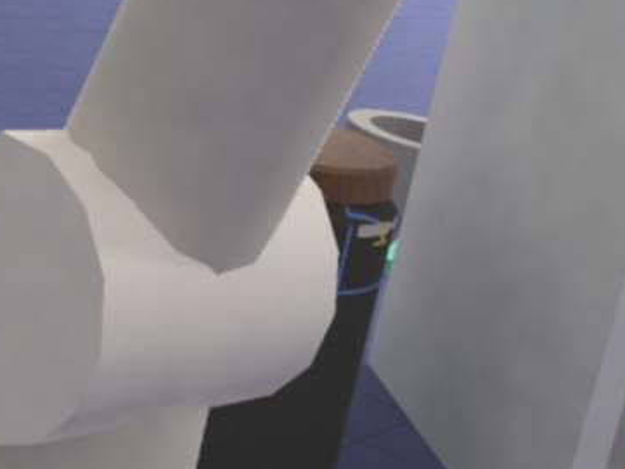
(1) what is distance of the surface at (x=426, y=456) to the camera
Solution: 73.7 centimeters
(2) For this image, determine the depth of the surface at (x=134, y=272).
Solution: 42.0 centimeters
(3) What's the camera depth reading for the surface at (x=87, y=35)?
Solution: 146.8 centimeters
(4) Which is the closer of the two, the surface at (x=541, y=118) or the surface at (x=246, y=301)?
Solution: the surface at (x=246, y=301)
